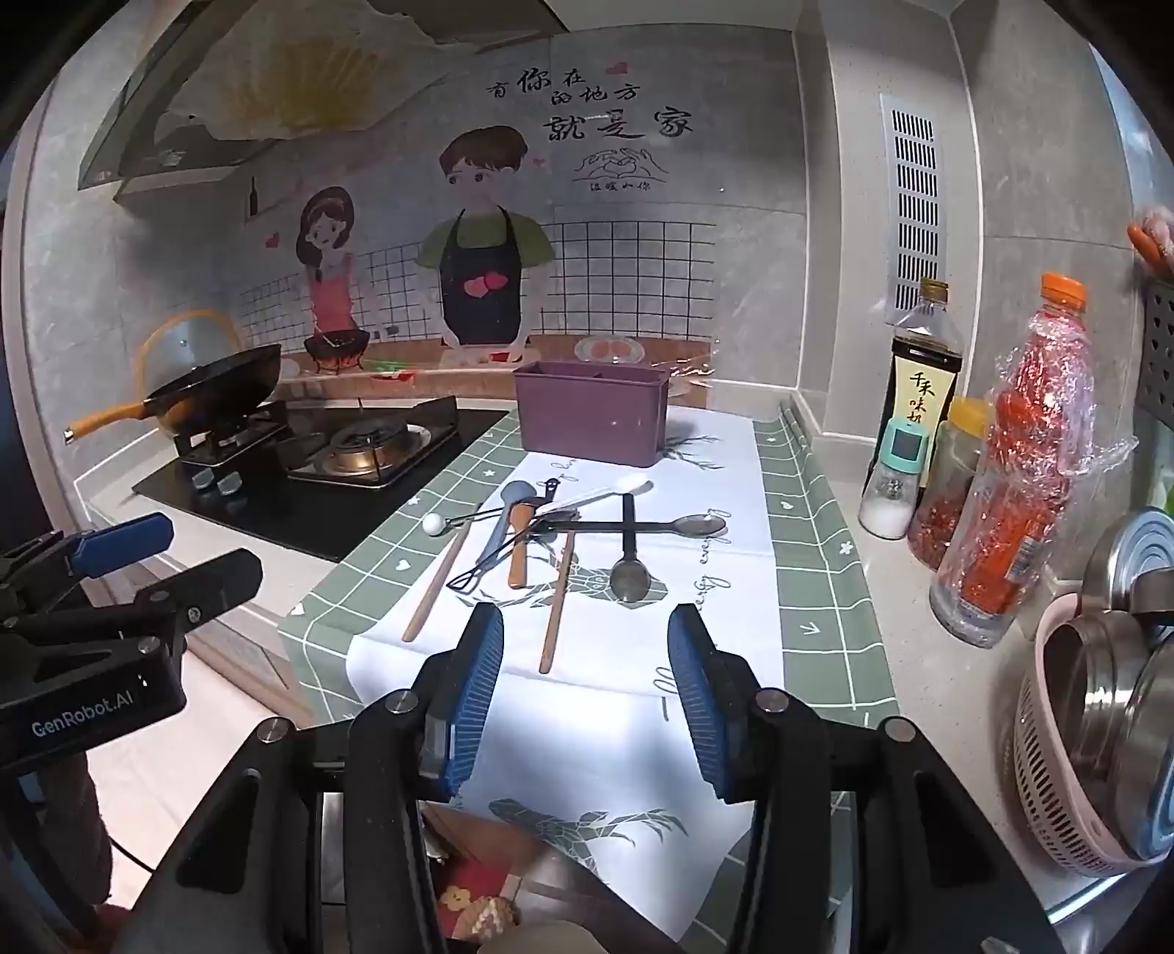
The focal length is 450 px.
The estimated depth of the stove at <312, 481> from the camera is 536 mm.
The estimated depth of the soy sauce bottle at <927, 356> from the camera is 345 mm.
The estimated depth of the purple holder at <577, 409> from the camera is 541 mm.
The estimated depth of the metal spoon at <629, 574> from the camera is 369 mm.
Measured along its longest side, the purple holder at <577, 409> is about 187 mm.
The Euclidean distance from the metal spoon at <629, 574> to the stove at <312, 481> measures 450 mm.
